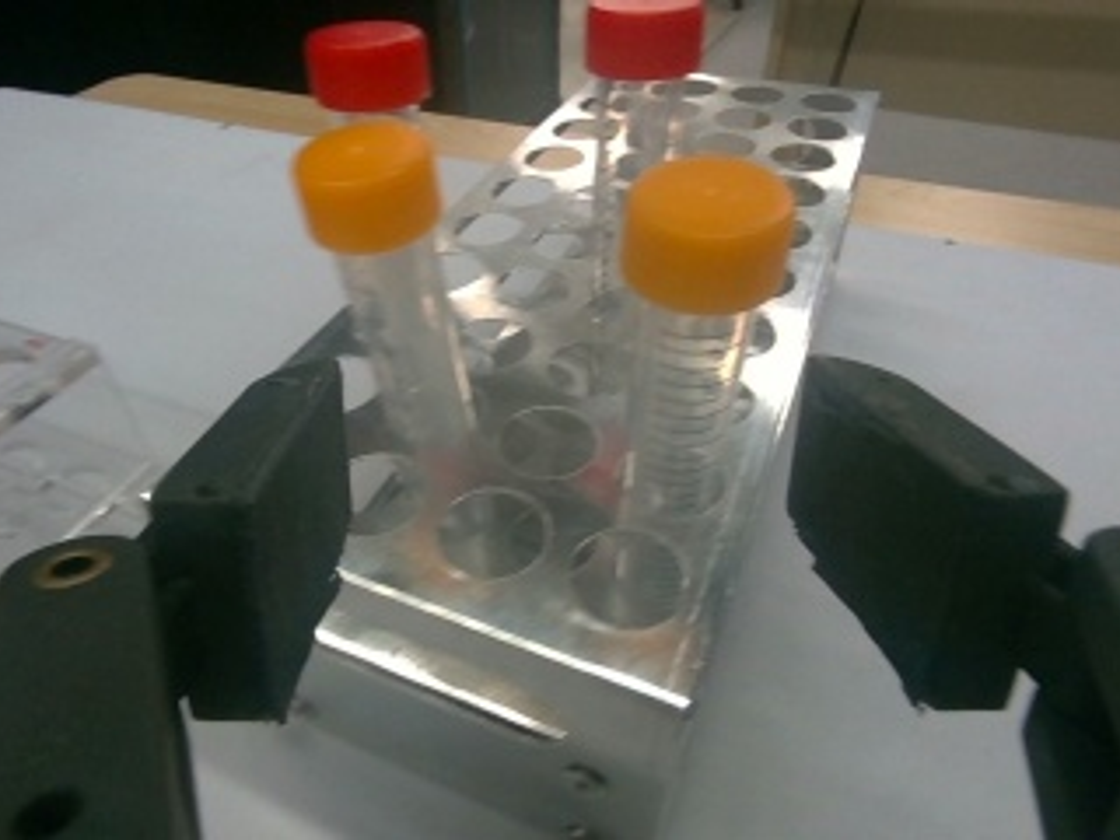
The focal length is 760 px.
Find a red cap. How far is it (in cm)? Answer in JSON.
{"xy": [365, 54], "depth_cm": 12.9}
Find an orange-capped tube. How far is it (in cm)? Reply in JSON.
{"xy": [712, 208], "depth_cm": 9.2}
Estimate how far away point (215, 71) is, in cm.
116.2
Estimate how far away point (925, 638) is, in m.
0.08
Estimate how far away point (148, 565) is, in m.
0.07
